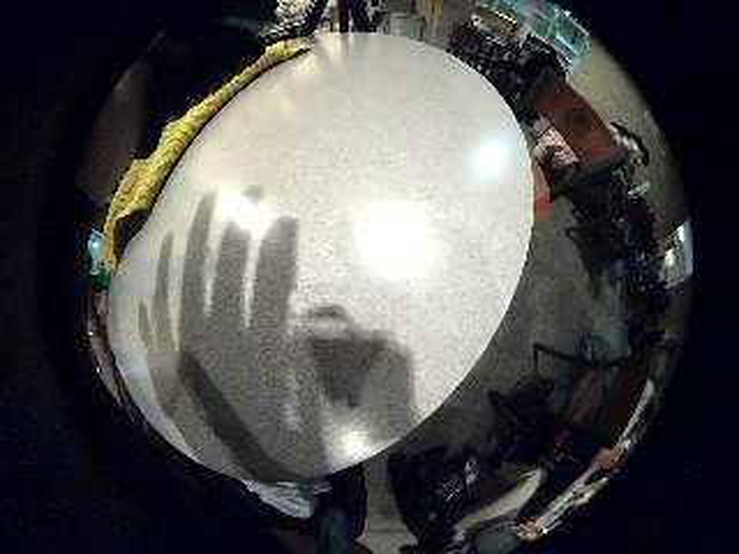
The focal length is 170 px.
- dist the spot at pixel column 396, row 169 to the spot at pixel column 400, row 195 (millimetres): 14
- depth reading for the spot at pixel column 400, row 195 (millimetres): 64
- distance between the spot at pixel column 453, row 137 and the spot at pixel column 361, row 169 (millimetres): 54
